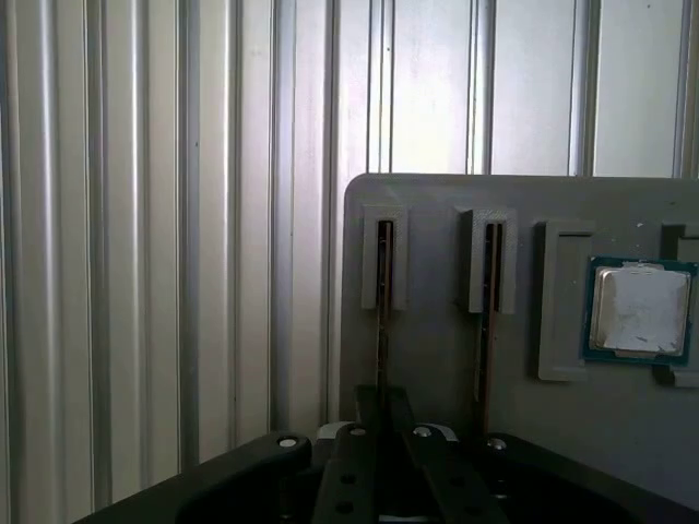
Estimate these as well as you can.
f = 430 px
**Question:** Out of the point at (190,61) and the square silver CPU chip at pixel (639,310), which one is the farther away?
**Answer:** The point at (190,61)

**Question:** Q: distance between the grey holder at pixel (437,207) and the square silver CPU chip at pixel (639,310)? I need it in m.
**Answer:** Around 0.078 meters

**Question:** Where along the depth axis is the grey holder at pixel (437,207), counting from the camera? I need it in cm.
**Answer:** Around 16.2 centimeters

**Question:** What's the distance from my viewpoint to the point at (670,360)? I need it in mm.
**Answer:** Around 151 millimeters

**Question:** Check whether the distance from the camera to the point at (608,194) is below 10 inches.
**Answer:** Yes

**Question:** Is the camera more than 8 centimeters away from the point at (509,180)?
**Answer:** Yes

